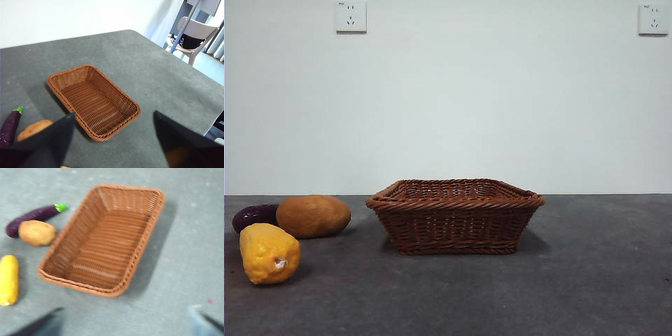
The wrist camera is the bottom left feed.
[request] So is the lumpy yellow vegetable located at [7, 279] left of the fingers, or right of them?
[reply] My answer: left.
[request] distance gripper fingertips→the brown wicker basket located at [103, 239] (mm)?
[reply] The brown wicker basket located at [103, 239] is 437 mm away.
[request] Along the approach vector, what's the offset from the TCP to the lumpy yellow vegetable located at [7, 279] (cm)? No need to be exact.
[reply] The lumpy yellow vegetable located at [7, 279]: 34 cm.
